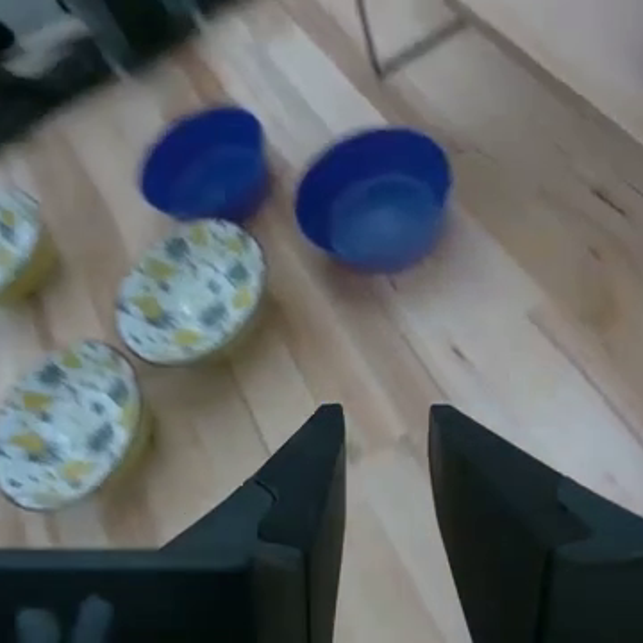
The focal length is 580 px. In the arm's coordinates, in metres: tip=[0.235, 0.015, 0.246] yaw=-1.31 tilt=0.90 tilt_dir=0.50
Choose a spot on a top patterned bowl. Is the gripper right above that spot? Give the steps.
Top patterned bowl: pixel (192, 288)
Going straight down, the gripper lands at: (479, 574)
Offset right in the picture: about -0.204 m
Offset up in the picture: about 0.221 m
Picture right, in the arm's axes = (cos(yaw), sin(yaw)) = (cos(-1.31), sin(-1.31)) = (0.258, -0.966)
Picture up, in the arm's axes = (-sin(yaw), cos(yaw)) = (0.966, 0.258)
Move = offset right * picture right + offset up * picture up = -0.204 * (0.258, -0.966) + 0.221 * (0.966, 0.258) = (0.161, 0.254) m
Target = tip + move = (0.235, 0.015) + (0.161, 0.254) = (0.396, 0.269) m
Distance to move = sqrt(0.161^2 + 0.254^2) = 0.301 m
Lined up (within 0.02 m)? 0.301 >= 0.02, so no
